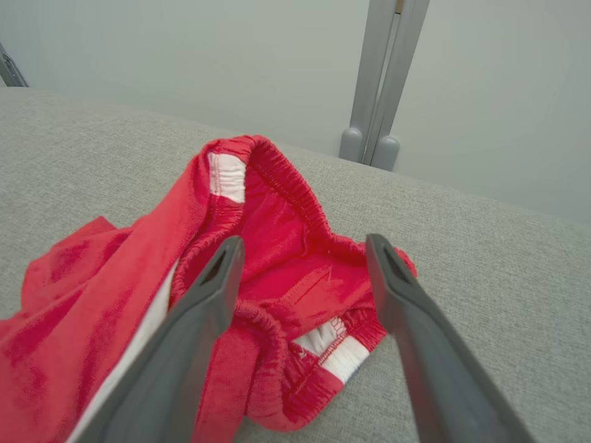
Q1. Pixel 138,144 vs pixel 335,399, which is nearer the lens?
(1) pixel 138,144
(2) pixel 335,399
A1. (2)

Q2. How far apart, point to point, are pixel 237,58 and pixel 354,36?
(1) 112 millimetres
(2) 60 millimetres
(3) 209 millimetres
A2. (3)

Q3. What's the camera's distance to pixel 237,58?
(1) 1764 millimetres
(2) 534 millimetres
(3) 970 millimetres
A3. (2)

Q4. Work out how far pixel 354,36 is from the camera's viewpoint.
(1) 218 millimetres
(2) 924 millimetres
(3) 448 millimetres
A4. (3)

